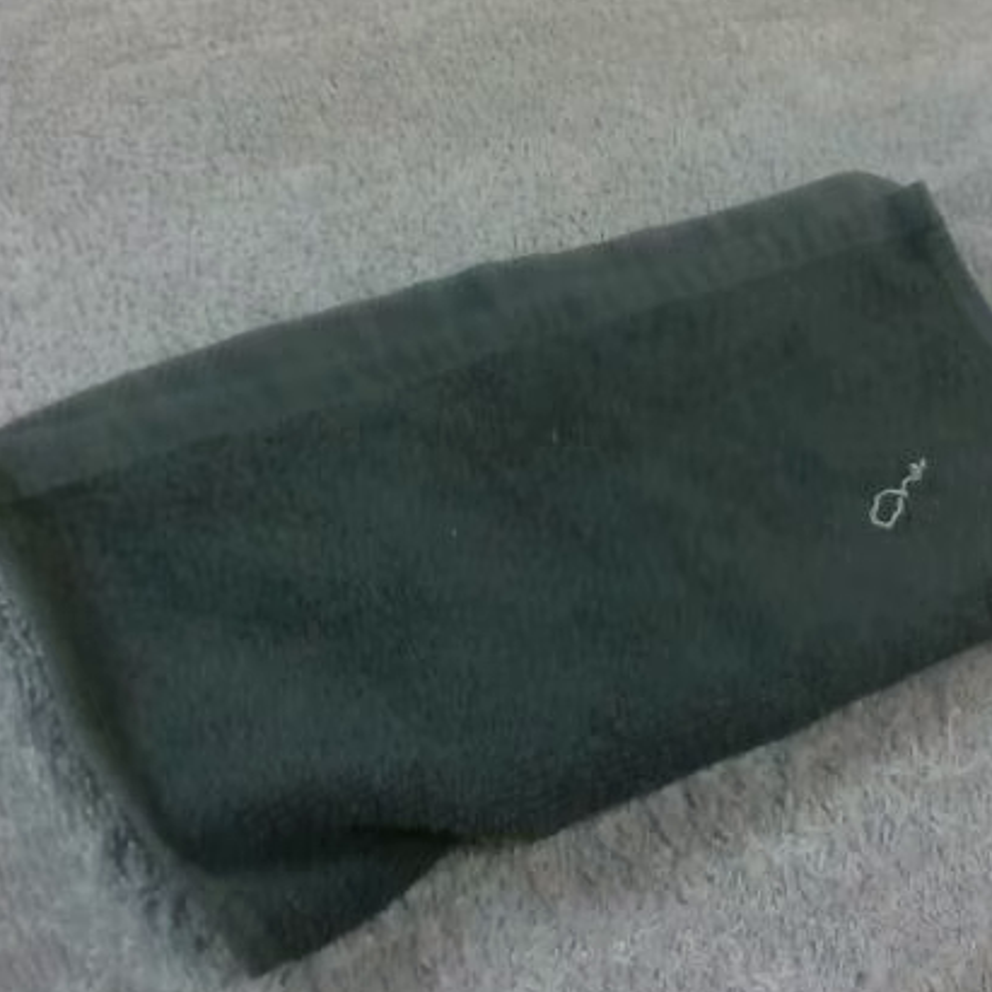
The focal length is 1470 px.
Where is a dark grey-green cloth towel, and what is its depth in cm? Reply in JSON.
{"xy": [428, 568], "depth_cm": 32.8}
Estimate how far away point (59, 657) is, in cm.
30.6
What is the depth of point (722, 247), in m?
0.38
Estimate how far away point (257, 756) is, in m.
0.30
